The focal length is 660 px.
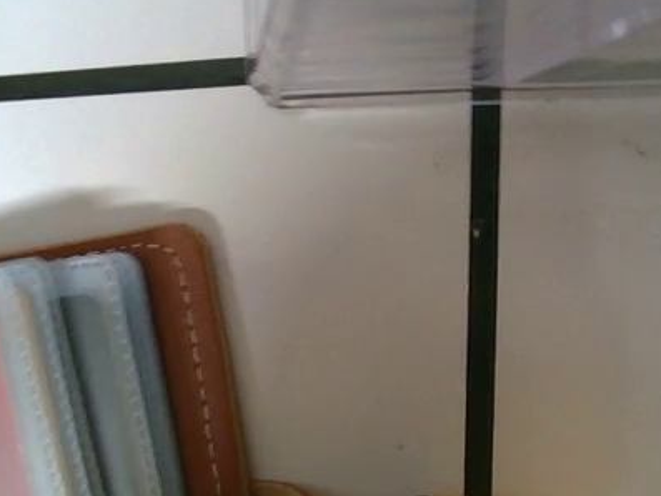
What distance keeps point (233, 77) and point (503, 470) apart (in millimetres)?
68

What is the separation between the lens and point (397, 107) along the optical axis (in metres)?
0.091

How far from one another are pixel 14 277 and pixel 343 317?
4.7cm

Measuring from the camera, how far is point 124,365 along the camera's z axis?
8.9 centimetres

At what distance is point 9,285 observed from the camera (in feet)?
0.298

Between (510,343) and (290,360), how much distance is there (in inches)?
1.24

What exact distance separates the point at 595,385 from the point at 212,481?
0.182 feet

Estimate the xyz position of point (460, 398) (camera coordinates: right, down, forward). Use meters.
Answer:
(0.018, 0.021, 0.093)

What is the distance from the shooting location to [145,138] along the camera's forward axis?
9.9 cm

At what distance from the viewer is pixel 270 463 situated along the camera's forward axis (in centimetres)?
9.9

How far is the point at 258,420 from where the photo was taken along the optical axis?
0.099m

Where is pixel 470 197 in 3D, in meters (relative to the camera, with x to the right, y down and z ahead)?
(0.019, -0.007, 0.090)

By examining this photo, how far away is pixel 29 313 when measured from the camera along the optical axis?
91mm

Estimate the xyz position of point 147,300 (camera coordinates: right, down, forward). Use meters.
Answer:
(-0.026, 0.008, 0.094)

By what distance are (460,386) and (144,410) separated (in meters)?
0.045

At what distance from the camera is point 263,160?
95 mm

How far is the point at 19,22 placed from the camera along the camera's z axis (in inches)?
4.00
